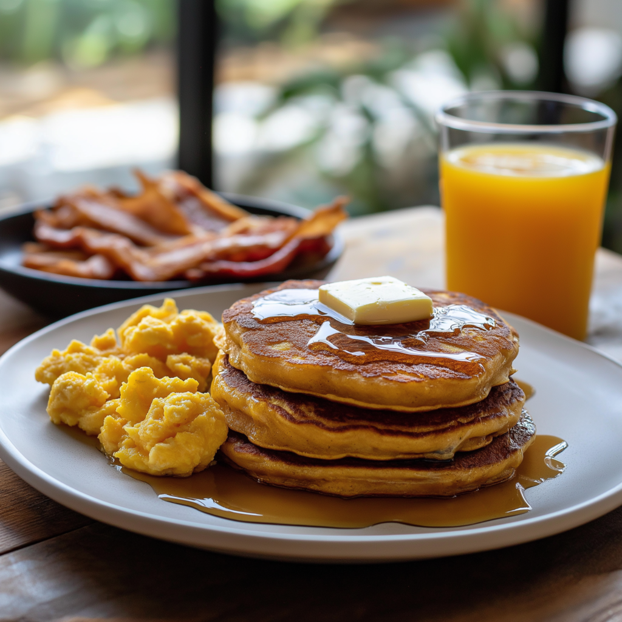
Of the pair the drinking glass located at [525, 201] and the pat of butter located at [377, 301], the one farther out is the drinking glass.
The pancake located at [383, 472] sits 0.373 m from the camera.
Relative to the camera, the surface at [50, 367] sits at a depth of 0.433 m.
The top pancake located at [369, 350] has a depth from the camera of 0.389 m.
The surface at [152, 351] appears at a camera distance of 0.440 m.
From where the picture was taken, the surface at [329, 508] is about 0.369 m away.
